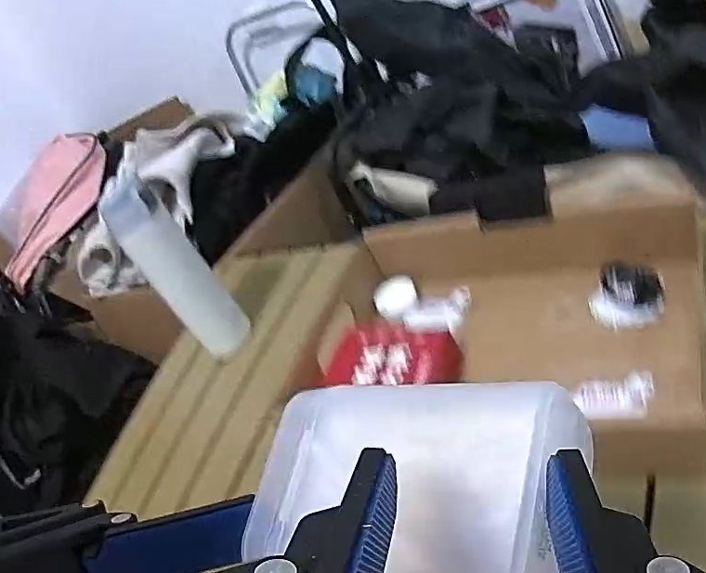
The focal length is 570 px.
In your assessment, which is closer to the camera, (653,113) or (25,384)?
(653,113)

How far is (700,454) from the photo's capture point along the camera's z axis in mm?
280

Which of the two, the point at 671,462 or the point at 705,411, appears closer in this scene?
the point at 705,411

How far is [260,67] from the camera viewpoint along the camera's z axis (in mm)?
1244

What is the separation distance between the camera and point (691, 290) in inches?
15.85

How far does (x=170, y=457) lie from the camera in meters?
0.575

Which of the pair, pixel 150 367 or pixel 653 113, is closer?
pixel 653 113

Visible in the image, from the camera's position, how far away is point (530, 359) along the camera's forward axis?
43.7cm

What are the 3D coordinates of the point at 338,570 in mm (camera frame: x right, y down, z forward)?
(-4, 43, 80)

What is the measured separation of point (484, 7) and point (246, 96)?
659mm

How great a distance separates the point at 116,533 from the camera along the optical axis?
147mm

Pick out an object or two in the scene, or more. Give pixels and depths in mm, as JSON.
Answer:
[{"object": "jug", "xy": [430, 505], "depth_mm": 133}, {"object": "white tumbler", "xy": [175, 268], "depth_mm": 586}]

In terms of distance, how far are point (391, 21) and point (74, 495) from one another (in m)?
0.945

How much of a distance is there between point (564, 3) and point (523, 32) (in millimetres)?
87

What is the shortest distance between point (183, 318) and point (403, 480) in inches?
20.77

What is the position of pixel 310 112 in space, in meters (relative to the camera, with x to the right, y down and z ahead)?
(-0.076, -0.282, 0.908)

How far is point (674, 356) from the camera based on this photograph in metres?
0.370

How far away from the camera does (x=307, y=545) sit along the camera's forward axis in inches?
3.50
